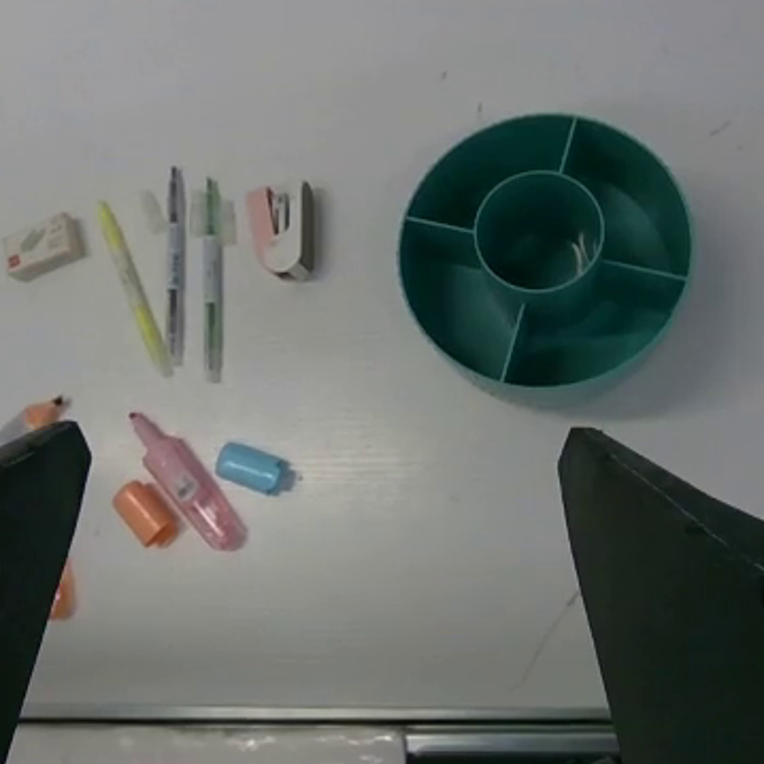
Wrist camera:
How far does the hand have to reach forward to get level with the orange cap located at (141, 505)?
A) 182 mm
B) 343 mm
A
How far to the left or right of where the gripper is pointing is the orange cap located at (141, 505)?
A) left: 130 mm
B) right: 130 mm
A
